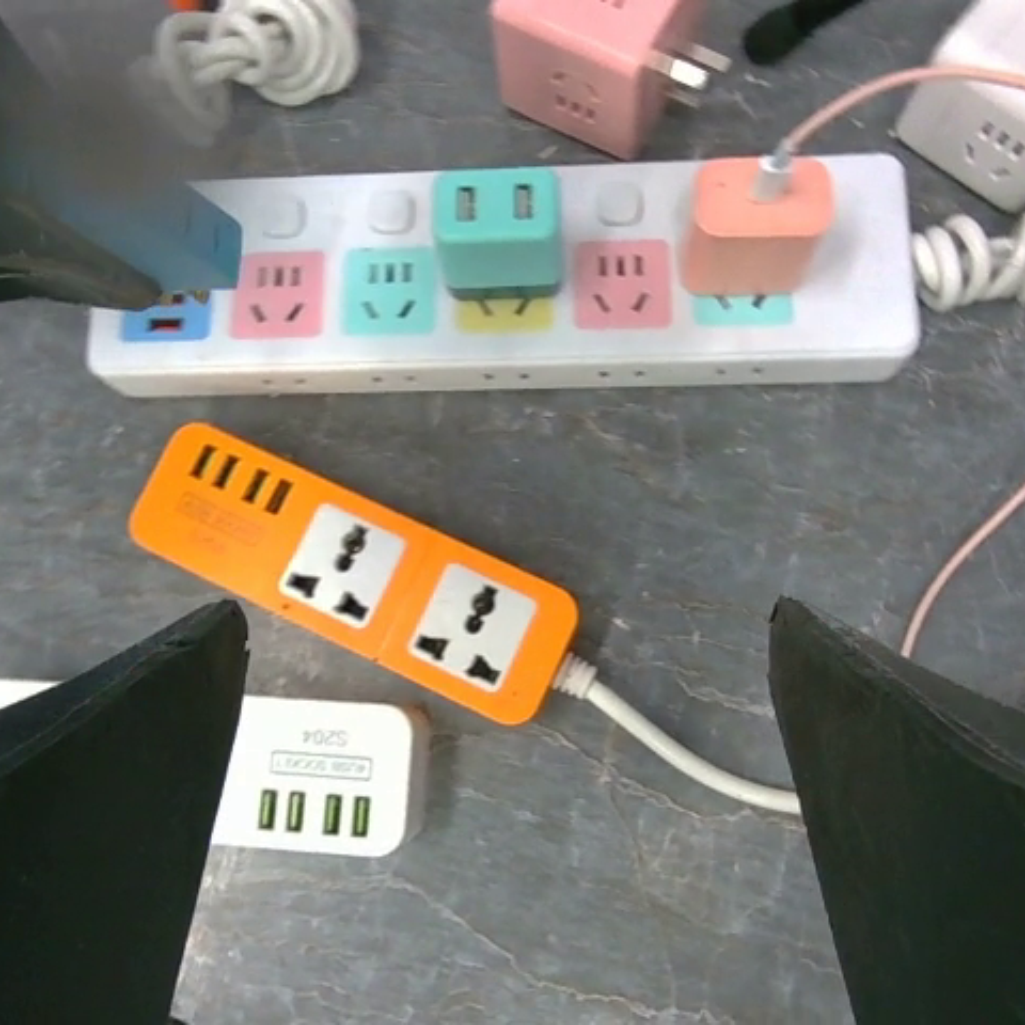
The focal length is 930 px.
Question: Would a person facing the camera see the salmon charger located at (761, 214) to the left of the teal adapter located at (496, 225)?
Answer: yes

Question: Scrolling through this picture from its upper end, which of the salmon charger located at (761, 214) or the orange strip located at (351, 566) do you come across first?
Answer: the salmon charger

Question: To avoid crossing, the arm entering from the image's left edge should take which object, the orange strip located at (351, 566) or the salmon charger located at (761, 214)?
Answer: the orange strip

